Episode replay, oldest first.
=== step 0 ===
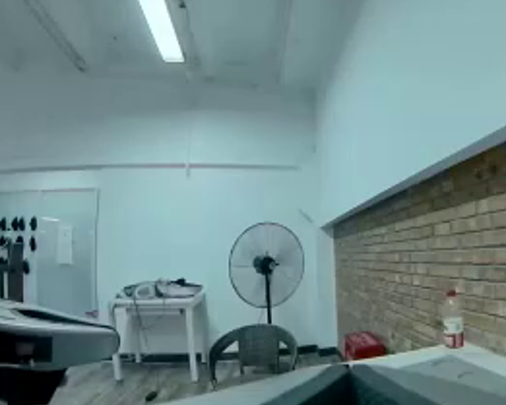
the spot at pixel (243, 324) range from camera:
2.94 m
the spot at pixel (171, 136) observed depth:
3.32 m
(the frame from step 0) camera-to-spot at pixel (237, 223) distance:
3.11 m
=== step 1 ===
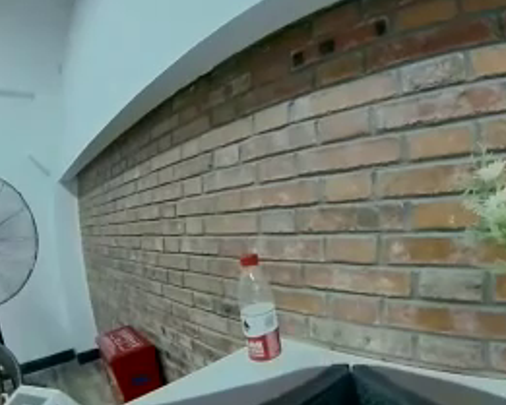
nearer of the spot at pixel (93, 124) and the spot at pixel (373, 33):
the spot at pixel (373, 33)
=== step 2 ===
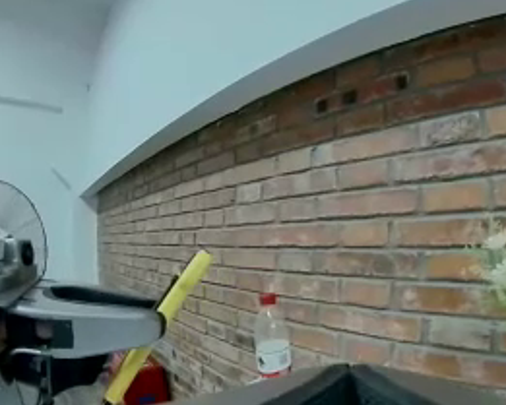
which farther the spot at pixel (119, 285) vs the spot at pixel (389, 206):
the spot at pixel (119, 285)
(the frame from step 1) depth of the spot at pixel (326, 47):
0.54 m
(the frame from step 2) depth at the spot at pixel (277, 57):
0.54 m
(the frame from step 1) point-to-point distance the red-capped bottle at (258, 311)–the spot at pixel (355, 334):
0.19 m
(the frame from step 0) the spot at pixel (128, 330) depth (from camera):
2.91 m
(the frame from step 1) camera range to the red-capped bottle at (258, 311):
0.50 m
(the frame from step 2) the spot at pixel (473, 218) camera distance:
0.36 m
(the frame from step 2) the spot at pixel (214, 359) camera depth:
0.91 m
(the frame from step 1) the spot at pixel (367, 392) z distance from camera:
0.09 m
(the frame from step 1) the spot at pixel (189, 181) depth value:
0.93 m
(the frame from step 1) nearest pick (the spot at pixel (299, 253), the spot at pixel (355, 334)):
the spot at pixel (355, 334)
